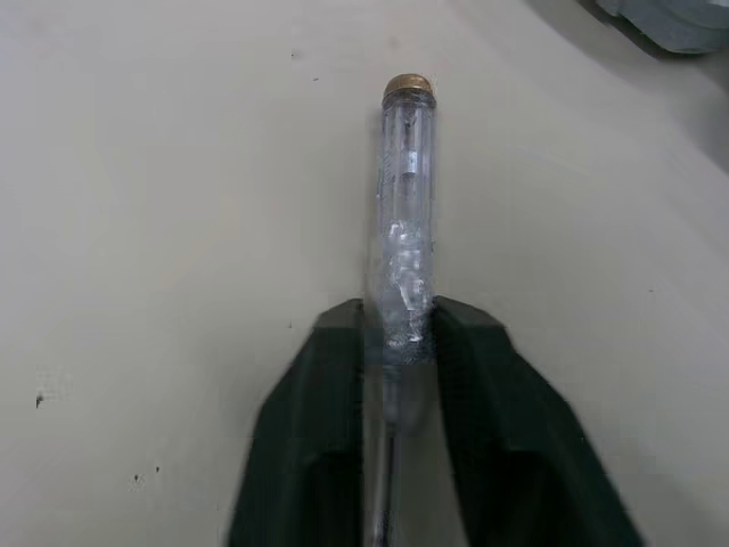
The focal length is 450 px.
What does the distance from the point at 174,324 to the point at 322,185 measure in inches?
2.00

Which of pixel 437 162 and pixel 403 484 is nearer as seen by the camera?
pixel 403 484

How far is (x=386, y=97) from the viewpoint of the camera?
117mm

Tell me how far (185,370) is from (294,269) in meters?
0.035

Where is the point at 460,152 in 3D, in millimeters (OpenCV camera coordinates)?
(26, -33, 119)

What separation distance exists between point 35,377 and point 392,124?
0.106 m

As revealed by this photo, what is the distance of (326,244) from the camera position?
112 mm

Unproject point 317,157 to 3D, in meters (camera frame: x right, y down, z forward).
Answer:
(-0.012, -0.032, 0.122)

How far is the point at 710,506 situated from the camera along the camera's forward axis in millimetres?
89

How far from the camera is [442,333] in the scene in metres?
0.089

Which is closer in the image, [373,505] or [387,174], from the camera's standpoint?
[373,505]

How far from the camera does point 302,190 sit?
0.118 m

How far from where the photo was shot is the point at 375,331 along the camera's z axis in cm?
9.9

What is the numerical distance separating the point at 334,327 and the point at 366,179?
0.051 meters

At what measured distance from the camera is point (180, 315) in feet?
0.358

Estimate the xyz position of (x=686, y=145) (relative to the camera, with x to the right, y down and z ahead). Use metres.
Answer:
(0.086, -0.035, 0.117)

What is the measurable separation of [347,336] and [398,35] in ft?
0.333

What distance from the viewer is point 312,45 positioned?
0.136 metres

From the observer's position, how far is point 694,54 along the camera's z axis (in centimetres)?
12.0
